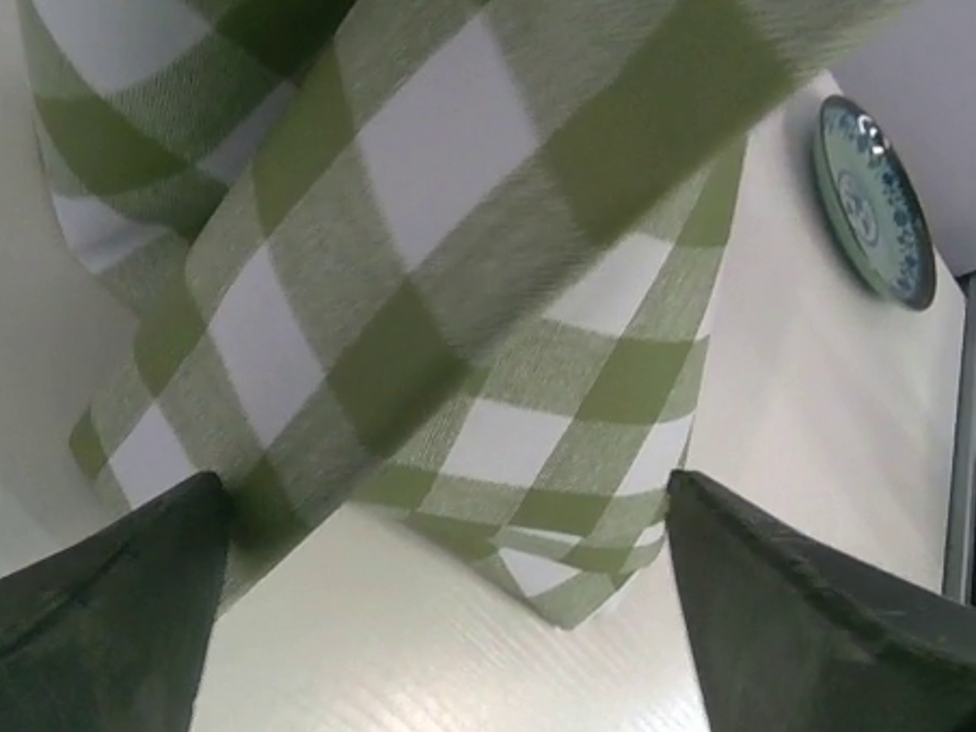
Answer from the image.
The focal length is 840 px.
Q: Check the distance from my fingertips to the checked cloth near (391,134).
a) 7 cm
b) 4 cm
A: a
